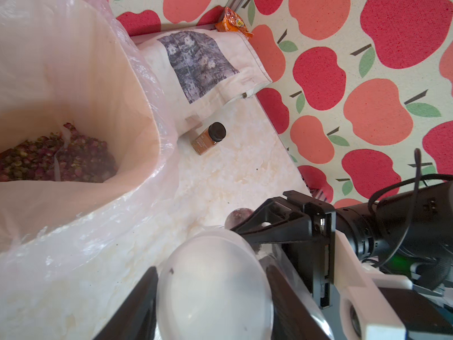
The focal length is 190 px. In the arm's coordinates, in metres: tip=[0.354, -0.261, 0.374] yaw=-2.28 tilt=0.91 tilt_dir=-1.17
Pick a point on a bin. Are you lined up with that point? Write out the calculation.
Bin: at (132, 97)
Spot straight below the gripper: (211, 274)
Error right in the image ≈ -0.041 m
Error up in the image ≈ 0.152 m
Image right, in the arm's axes = (cos(yaw), sin(yaw)) = (cos(-2.28), sin(-2.28)) = (-0.651, -0.759)
Image up, in the arm's axes = (-sin(yaw), cos(yaw)) = (0.759, -0.651)
Move = error right × image right + error up × image up = -0.041 × (-0.651, -0.759) + 0.152 × (0.759, -0.651) = (0.142, -0.068) m
Target = tip + move = (0.354, -0.261) + (0.142, -0.068) = (0.496, -0.329) m
Distance to move = √(0.142² + (-0.068)²) = 0.157 m
Lined up (within 0.02 m)? 0.157 ≥ 0.02, so no
